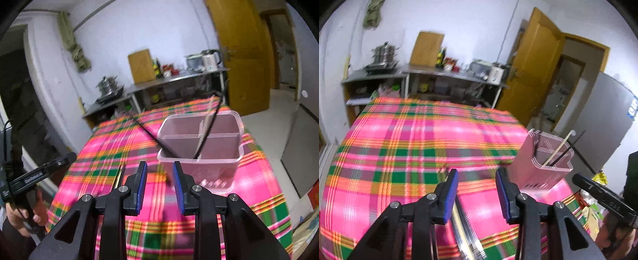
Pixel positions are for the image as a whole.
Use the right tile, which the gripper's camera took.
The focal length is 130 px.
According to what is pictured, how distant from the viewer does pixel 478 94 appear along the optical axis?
1688mm

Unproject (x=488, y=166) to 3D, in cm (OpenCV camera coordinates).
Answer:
(2.8, 10.0, 33.9)

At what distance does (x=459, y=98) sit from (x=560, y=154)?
1410 millimetres

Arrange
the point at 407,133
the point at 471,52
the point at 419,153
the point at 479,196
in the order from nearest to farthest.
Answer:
the point at 479,196 → the point at 419,153 → the point at 407,133 → the point at 471,52

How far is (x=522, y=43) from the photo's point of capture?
1205mm

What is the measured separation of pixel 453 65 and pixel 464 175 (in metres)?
1.41

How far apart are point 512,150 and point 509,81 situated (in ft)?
4.18

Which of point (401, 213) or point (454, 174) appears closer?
point (401, 213)

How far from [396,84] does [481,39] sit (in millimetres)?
1151

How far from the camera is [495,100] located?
1.49 metres

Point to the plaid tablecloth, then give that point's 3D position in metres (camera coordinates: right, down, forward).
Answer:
[395, 142], at (-0.232, 0.030, 0.299)

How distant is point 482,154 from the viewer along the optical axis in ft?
1.21

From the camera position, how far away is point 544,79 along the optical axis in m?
1.67

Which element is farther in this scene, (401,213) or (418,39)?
(418,39)

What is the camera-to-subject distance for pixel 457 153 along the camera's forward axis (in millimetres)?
341

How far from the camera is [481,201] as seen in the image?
0.24 m

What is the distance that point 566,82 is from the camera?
2.79m

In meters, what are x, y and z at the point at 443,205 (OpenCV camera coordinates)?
(-0.022, 0.047, 0.067)
